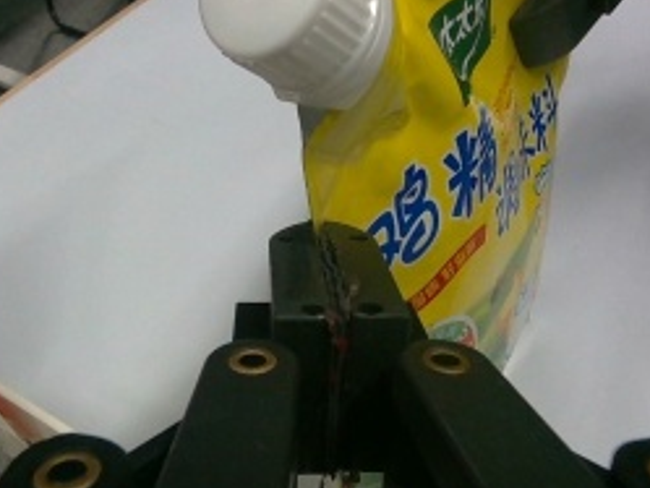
What's the distance to the yellow pouch near (455, 189) from the camera position, in centimeters? Round it.
14

Range to the white screw cap near (298, 19), in centimeters? Round it.
9

distance from camera to the spot at (142, 353), in centimeters? Round it.
25

the depth at the spot at (531, 447), in centimeters? Round it.
6

Tell me the distance from the viewpoint to the spot at (254, 262). In centimeters, please. Round it.
29

What's the z-distance of the spot at (35, 426) from the camera, in centimeters? Round it.
19

